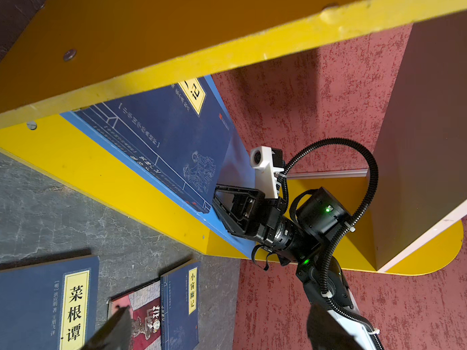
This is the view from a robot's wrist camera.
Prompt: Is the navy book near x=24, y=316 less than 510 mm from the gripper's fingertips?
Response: Yes.

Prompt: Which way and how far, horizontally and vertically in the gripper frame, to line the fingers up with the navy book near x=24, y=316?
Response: Left by 201 mm, down by 129 mm.

